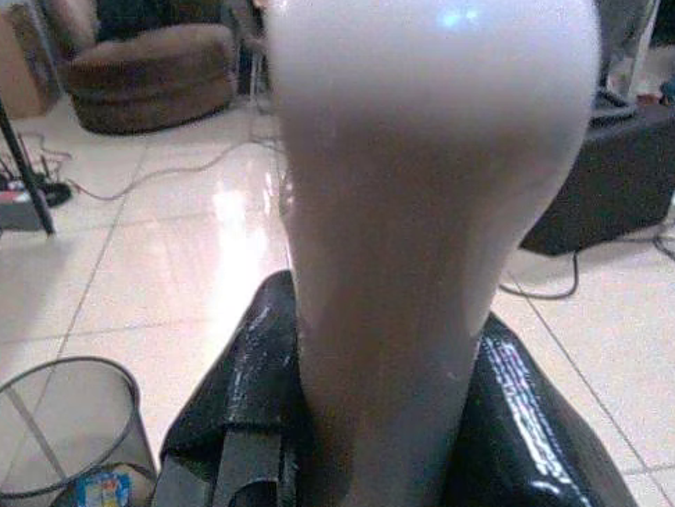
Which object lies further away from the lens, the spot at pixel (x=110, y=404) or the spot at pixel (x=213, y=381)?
the spot at pixel (x=110, y=404)
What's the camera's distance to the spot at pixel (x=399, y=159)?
approximately 6.1 centimetres
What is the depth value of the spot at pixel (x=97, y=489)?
approximately 72.9 centimetres
